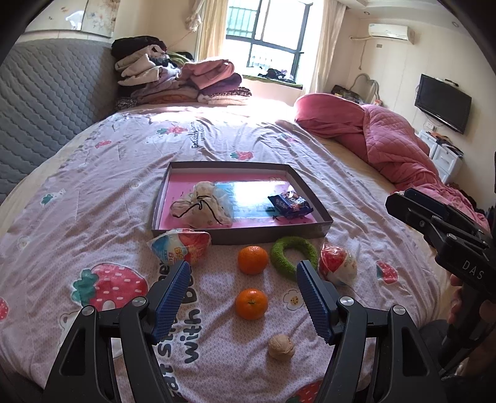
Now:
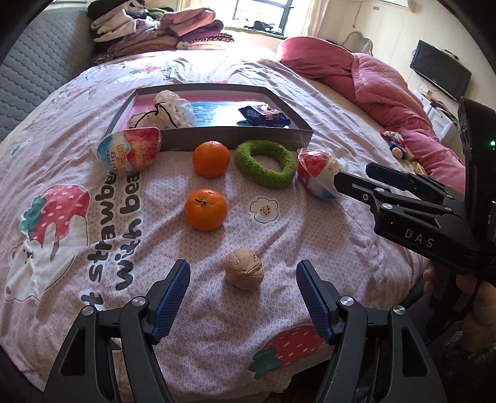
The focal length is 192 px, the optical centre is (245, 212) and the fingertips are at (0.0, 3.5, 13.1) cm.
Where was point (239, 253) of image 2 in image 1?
[280, 339]
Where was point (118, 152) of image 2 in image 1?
[176, 254]
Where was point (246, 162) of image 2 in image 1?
[281, 263]
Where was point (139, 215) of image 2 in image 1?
[198, 306]
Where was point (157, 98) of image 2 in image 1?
[199, 189]
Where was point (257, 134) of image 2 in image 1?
[287, 230]
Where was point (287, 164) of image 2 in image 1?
[312, 259]
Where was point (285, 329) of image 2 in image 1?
[307, 383]
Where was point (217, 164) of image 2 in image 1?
[258, 266]
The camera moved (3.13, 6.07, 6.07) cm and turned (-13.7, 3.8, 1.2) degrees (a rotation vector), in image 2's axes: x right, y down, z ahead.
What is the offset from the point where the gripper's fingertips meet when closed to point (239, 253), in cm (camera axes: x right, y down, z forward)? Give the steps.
Match in image 1: (280, 339)
Lens distortion: too large to triangulate
Depth: about 13.8 cm
Right of the camera = (x - centre x) * depth / focal length = (239 - 245) * 13.8 / 192 = -0.4 cm
Down from the camera = (y - centre y) * depth / focal length = (253 - 212) * 13.8 / 192 = 2.9 cm
From the fingertips = (right, down, depth) - fingertips = (-0.4, 2.9, 13.8) - (0.0, 3.5, 13.1) = (-0.4, -0.6, 0.7) cm
Would closing now pinch that exact spot? maybe
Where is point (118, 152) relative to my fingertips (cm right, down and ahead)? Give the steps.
Match in image 1: (176, 254)
Lens distortion: too large to triangulate
Depth: about 15.7 cm
Right of the camera: about -12.8 cm
Down from the camera: about -6.1 cm
From the fingertips = (right, down, depth) - fingertips = (-12.8, -6.1, 15.7) - (0.0, 3.5, 13.1) = (-12.8, -9.6, 2.6) cm
Would closing now pinch that exact spot? no
